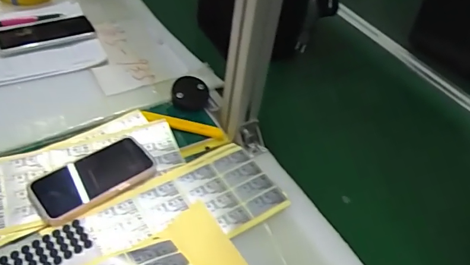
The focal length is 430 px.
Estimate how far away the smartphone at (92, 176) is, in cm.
54.8
